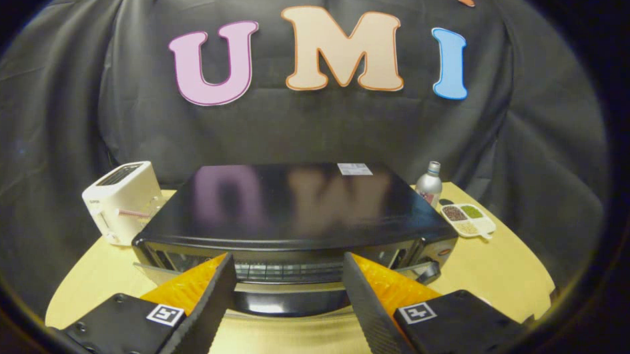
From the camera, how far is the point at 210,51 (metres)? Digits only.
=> 0.499
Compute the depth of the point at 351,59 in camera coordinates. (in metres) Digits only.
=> 0.543
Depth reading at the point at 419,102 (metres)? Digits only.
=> 0.618
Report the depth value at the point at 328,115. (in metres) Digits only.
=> 0.627
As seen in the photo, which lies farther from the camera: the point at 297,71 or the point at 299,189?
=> point at 297,71
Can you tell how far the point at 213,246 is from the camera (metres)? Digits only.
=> 0.165
